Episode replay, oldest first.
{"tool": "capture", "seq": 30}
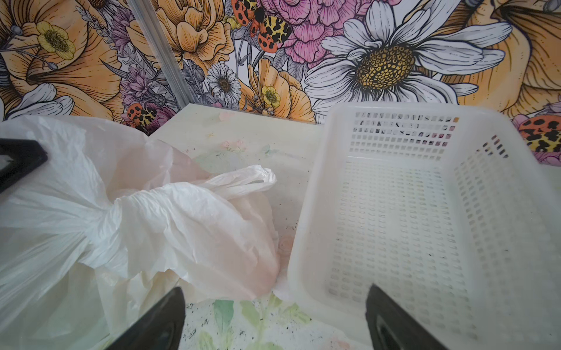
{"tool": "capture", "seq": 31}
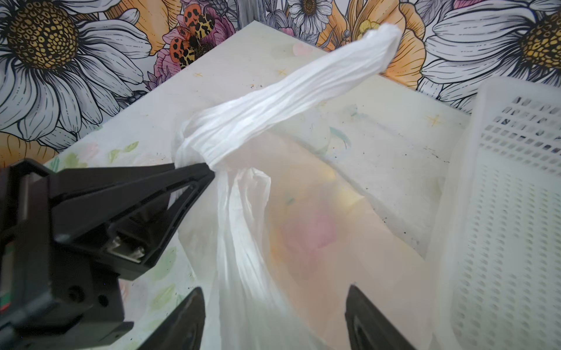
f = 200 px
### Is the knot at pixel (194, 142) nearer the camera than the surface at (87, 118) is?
yes

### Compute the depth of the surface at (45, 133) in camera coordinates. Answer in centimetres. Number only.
39

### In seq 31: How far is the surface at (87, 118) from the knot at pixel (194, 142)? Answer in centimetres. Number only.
48

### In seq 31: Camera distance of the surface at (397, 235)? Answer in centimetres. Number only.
28

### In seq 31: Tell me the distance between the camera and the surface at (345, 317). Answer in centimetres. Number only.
9

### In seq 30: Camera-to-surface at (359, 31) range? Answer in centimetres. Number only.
37

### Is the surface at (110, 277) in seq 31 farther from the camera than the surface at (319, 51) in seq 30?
no

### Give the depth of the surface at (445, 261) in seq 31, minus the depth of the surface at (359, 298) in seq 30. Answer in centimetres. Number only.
-9

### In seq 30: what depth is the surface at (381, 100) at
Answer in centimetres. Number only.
44

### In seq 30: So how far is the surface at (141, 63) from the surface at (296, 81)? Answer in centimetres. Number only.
47

